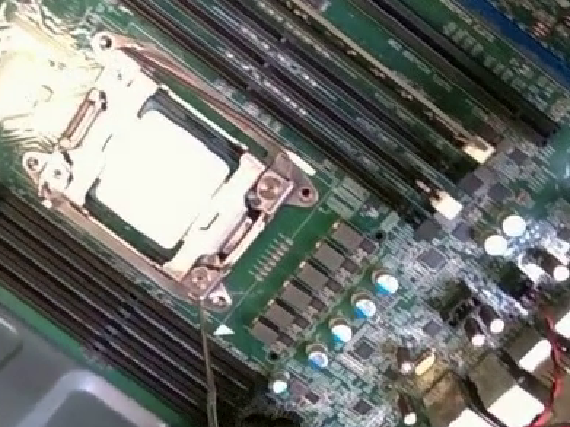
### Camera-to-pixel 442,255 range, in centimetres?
22.7 cm.

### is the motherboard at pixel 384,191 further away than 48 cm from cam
No.

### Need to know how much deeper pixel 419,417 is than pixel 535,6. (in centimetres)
7.1 cm.

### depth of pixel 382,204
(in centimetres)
22.4 cm.

